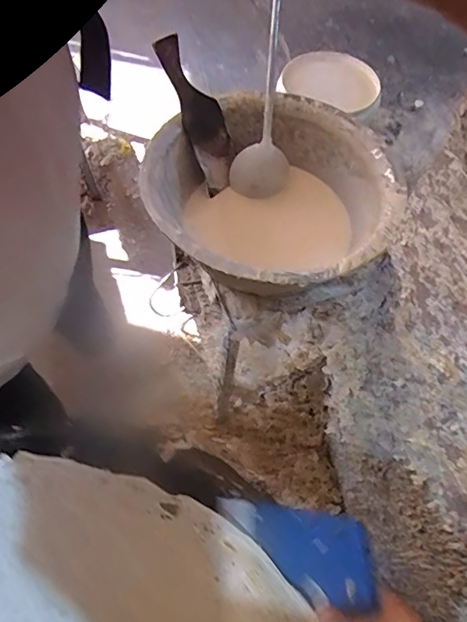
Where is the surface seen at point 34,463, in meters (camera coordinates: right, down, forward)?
(-0.188, 0.144, 0.449)

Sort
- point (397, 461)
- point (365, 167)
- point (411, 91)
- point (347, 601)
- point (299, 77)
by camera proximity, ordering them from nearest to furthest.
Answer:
point (347, 601), point (397, 461), point (365, 167), point (299, 77), point (411, 91)

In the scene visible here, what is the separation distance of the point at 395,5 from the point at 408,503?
2.080 m

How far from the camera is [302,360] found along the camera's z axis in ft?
3.420

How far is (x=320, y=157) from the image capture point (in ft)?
2.987

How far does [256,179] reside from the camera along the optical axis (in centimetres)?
88.0

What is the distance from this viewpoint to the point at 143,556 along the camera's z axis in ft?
1.403

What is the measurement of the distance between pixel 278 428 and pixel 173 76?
2.633ft

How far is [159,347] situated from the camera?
136.5cm

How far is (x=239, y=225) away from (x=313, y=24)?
1.627 m

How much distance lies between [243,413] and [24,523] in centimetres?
81.2

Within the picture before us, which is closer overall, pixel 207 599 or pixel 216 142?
pixel 207 599

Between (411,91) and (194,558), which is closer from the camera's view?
(194,558)

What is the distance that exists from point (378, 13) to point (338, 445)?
1876 mm

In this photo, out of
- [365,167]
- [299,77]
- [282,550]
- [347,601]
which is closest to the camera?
[347,601]

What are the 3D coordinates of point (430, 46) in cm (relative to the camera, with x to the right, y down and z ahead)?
(81.1, -109.0, 196.2)

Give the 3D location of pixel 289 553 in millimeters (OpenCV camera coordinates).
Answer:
(48, 210, 412)

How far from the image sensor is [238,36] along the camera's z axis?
2005mm

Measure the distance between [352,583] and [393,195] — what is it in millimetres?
594

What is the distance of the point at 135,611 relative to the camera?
0.405 meters

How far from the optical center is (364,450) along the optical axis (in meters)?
0.904

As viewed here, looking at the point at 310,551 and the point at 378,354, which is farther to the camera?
the point at 378,354

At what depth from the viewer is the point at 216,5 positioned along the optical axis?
6.794 ft
